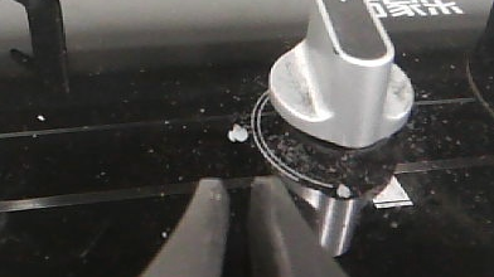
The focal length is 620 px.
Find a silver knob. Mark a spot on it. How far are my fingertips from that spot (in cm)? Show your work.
Where the fingertips would meet: at (239, 223), depth ≈ 11.6 cm
Silver knob: at (337, 86), depth ≈ 17.1 cm
Forward = object depth − fingertip depth = 17.1 − 11.6 = 5.5 cm
Right of the fingertips ≈ 2.7 cm
Down from the fingertips ≈ -2.2 cm
Straight-line distance = √(forward² + right² + down²) = √(5.5² + 2.7² + (-2.2)²) = 6.5 cm
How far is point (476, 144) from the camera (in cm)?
20.3
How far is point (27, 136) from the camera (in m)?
0.199
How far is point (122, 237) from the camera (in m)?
0.166
